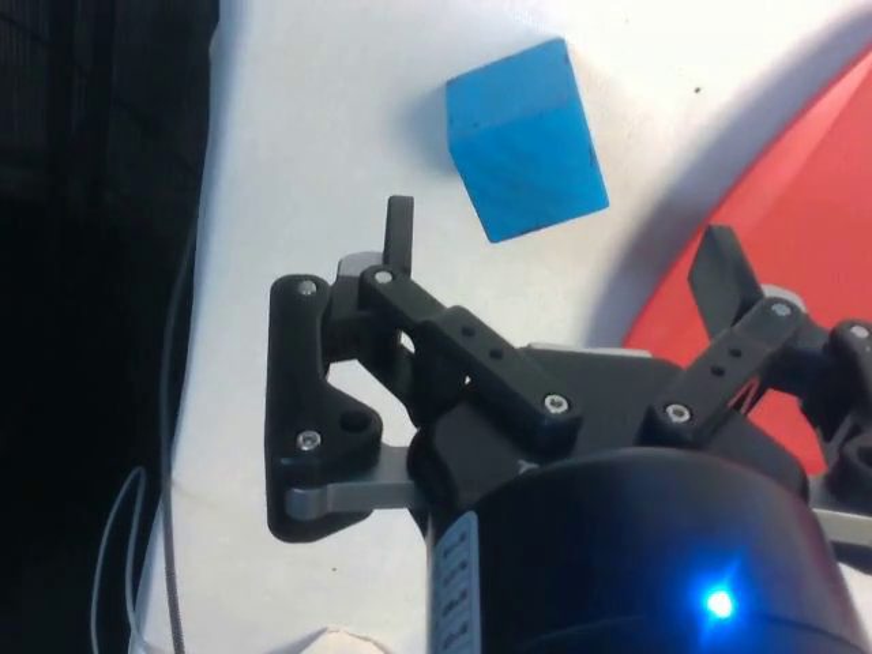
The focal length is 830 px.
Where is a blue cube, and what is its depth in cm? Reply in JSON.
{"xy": [525, 141], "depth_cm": 29.9}
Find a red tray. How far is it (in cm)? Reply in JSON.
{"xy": [818, 205], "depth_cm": 37.6}
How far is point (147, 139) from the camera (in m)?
1.123
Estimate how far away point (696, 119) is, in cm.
34.9
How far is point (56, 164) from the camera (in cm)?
105.9
